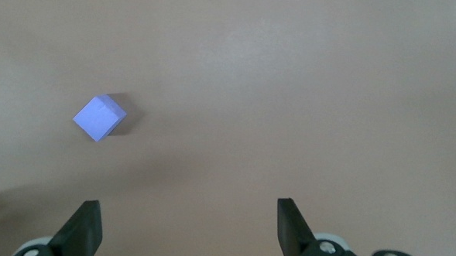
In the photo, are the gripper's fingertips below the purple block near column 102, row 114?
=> Yes.
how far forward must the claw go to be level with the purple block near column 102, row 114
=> Approximately 366mm.
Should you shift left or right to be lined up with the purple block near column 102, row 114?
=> Going by the photo, left.
